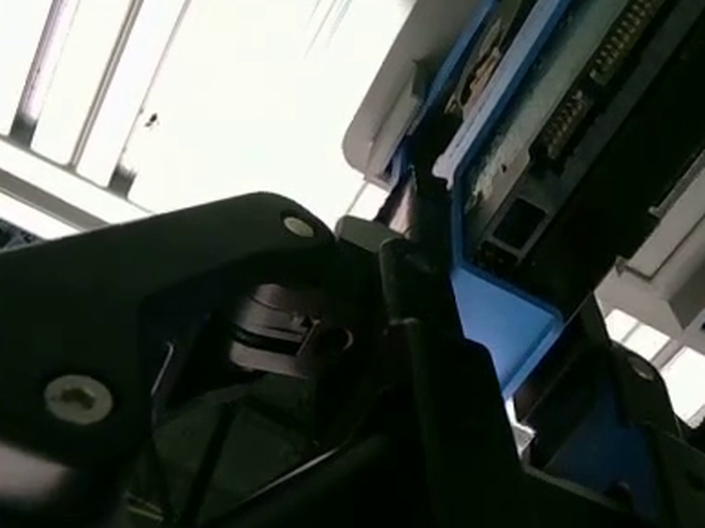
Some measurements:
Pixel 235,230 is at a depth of 10.2 cm.
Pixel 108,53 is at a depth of 27.8 cm.
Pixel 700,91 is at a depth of 9.8 cm.
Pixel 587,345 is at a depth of 12.5 cm.
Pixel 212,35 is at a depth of 27.0 cm.
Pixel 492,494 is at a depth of 7.2 cm.
